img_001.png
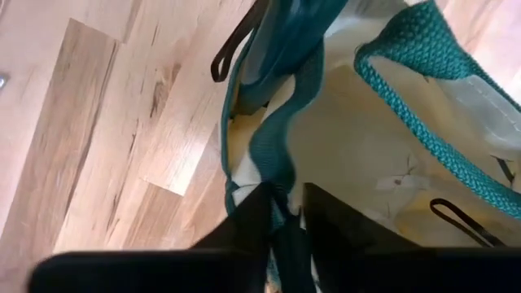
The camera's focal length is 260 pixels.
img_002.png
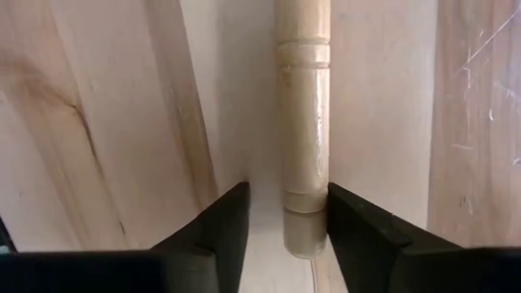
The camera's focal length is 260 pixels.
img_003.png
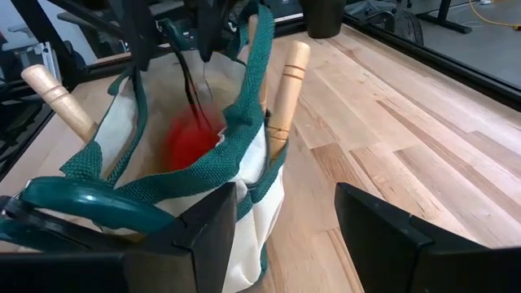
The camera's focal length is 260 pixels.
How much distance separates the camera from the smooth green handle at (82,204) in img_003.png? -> 10.9 cm
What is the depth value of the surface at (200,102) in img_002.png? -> 9.4 cm
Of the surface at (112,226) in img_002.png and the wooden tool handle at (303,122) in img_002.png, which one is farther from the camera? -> The surface at (112,226) in img_002.png
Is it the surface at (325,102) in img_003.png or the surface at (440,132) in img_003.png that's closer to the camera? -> The surface at (440,132) in img_003.png
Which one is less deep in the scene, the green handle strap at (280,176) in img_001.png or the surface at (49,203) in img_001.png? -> The green handle strap at (280,176) in img_001.png
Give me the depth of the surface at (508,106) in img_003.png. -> 35.2 cm
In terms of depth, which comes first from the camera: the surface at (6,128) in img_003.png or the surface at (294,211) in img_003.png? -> The surface at (294,211) in img_003.png
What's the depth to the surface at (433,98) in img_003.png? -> 39.1 cm
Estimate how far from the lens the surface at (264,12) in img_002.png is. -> 8.4 cm
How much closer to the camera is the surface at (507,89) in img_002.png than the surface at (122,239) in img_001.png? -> 14.4 cm
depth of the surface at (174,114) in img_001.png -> 21.9 cm
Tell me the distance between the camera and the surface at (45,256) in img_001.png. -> 23.9 cm
